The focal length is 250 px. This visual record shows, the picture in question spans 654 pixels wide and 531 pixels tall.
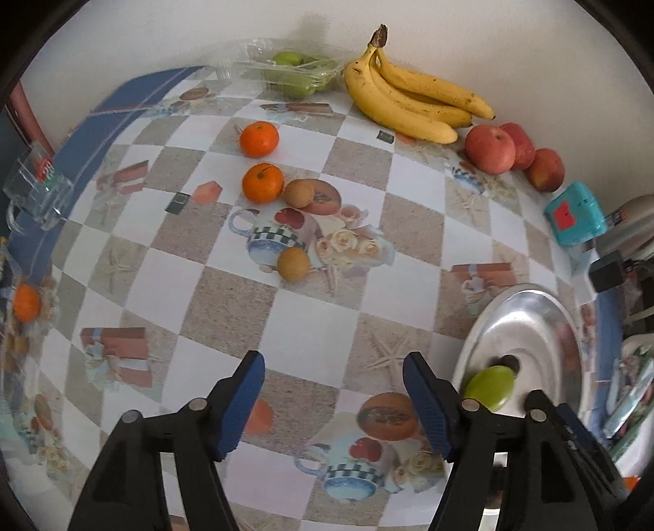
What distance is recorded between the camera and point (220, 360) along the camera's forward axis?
17.0 cm

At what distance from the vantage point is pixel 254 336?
17.9cm

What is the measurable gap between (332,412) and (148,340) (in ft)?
0.522

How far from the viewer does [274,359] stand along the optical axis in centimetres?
17.7

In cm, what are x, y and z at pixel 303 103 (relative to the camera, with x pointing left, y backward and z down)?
(3.7, -26.9, -24.7)

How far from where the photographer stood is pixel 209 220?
20.2cm

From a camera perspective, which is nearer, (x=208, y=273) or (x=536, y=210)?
(x=208, y=273)

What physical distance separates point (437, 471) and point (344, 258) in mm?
207

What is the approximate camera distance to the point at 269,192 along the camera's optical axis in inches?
7.70

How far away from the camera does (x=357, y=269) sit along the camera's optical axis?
206 millimetres

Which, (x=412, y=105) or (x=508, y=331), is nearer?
(x=508, y=331)

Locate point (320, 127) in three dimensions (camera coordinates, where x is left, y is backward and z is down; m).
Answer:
(0.013, -0.250, -0.186)

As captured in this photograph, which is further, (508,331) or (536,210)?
(536,210)

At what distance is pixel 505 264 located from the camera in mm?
231

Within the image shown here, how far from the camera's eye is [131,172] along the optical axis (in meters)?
0.205

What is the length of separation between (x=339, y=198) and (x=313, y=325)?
0.120 meters

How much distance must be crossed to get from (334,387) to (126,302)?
0.194 metres
